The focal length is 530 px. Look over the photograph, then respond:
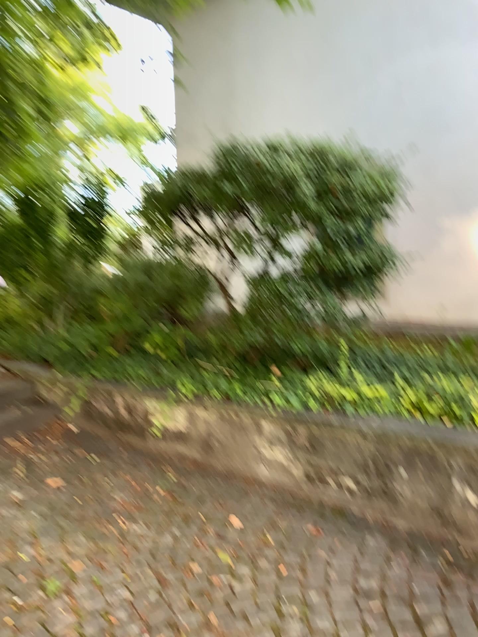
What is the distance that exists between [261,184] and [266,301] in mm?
691

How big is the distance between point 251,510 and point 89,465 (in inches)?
47.4

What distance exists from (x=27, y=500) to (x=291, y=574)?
1545 millimetres

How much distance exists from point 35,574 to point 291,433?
1.38 m

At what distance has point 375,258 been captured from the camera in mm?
2859

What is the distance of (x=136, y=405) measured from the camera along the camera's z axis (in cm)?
381

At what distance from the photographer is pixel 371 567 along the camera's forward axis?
7.15 feet

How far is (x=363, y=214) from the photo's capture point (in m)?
2.82

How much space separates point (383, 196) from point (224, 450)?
68.4 inches

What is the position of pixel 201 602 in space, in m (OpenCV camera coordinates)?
(-0.14, 1.10, 2.00)

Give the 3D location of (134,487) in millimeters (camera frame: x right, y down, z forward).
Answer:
(-592, 1008, 3021)

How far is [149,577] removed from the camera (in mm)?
2160

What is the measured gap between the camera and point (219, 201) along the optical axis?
3.28 meters

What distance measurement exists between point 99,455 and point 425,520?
6.93ft

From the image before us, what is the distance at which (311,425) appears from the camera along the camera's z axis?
276 cm

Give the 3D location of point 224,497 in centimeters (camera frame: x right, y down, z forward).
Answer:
(-8, 101, 286)

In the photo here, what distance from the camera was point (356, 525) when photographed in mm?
2500

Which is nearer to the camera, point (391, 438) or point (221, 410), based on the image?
point (391, 438)

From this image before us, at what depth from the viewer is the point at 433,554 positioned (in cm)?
222
